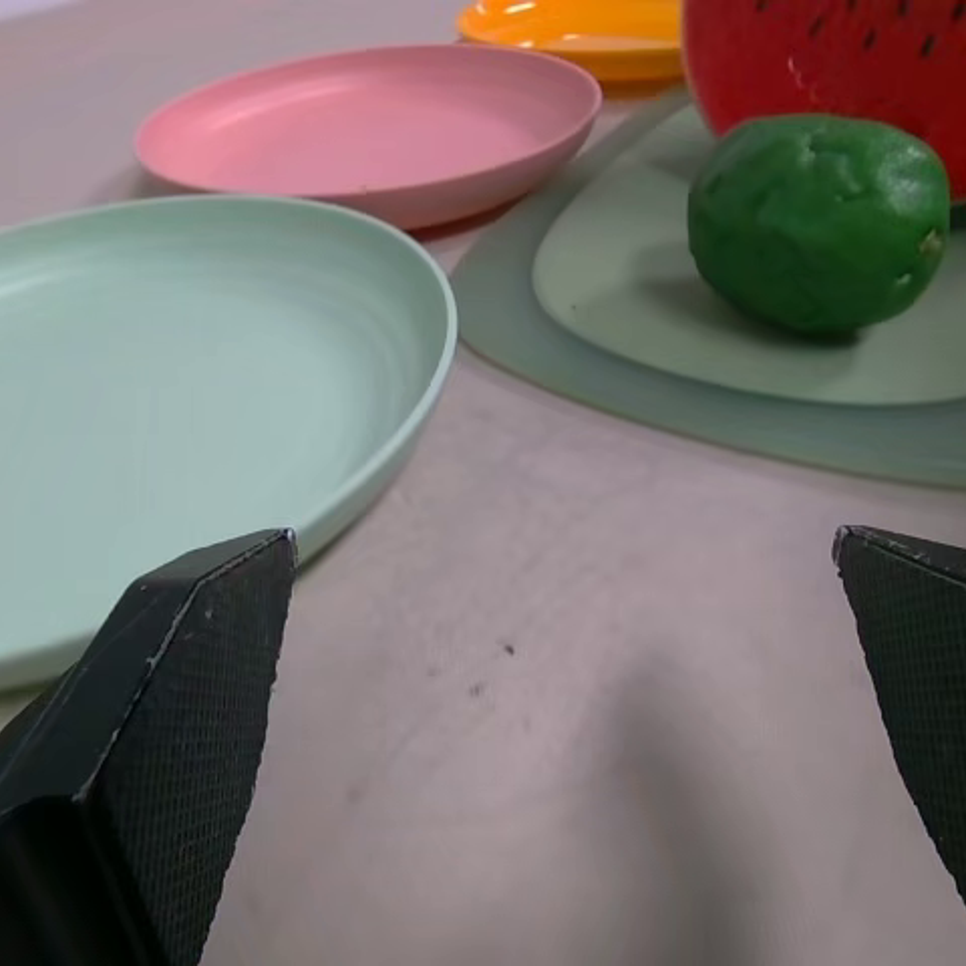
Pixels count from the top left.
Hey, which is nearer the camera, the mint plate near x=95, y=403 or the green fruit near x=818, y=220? The green fruit
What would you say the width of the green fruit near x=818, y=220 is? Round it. 6 centimetres
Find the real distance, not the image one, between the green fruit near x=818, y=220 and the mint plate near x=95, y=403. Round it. 19 centimetres
